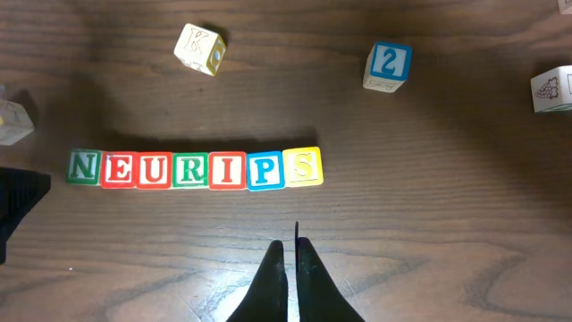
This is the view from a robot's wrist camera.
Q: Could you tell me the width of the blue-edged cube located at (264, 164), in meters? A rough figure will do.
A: Looks like 0.03 m.
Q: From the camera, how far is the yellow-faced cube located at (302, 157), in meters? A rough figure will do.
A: About 0.23 m.
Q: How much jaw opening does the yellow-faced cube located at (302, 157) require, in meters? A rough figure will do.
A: 0.03 m
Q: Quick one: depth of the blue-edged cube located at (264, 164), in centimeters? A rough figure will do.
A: Roughly 23 cm.
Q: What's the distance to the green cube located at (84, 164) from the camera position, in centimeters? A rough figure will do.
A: It's roughly 24 cm from the lens.
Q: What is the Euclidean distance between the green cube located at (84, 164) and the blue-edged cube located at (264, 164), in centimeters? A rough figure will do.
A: It's about 15 cm.
